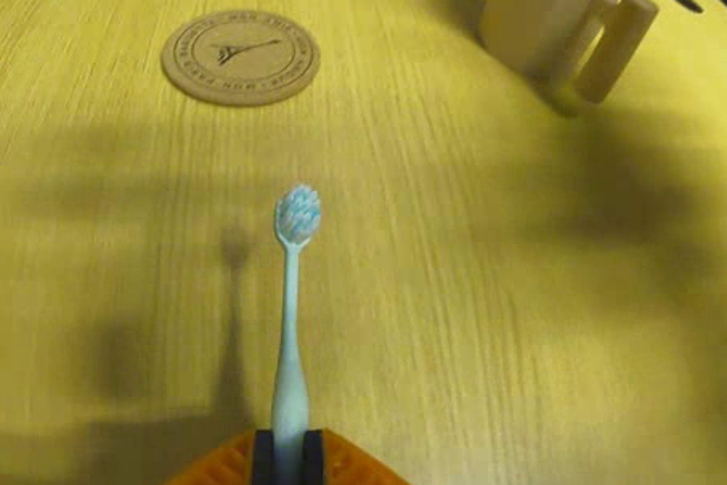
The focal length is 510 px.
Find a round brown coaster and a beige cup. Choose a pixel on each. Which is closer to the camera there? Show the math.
Round brown coaster: at (241, 53), depth ~ 27.8 cm
Beige cup: at (562, 8), depth ~ 24.2 cm
Depths: 24.2 < 27.8
Closer to the camera: beige cup
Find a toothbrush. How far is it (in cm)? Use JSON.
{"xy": [299, 214], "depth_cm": 17.0}
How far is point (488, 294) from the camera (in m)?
0.20
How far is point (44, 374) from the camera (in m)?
0.17
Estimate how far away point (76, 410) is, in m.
0.16
